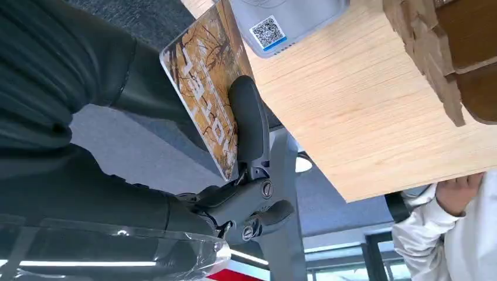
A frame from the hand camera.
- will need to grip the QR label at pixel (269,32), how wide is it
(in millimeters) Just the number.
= 21
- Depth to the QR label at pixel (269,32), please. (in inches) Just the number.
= 8.2
